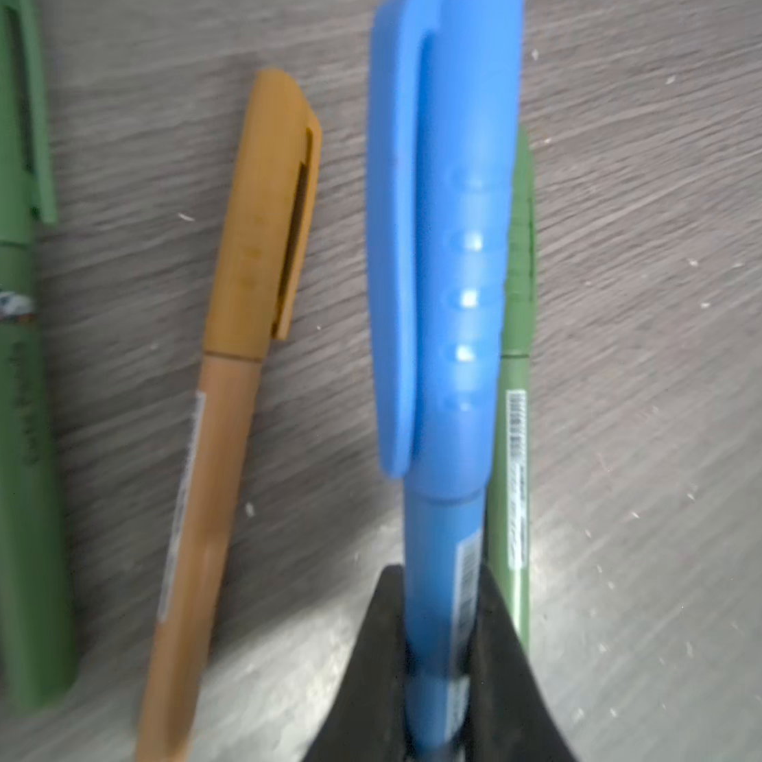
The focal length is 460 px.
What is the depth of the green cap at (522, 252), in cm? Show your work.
Real size ≈ 5.5 cm
Opposite edges: (517, 355), (528, 139)
Size in the image = √((528 - 517)² + (355 - 139)²) = 216 px
Distance from the camera = focal length · real size / size in the image = 460 · 5.5 / 216 = 11.7 cm
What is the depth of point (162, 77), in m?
0.101
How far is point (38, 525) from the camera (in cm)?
8.6
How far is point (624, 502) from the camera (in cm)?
14.5
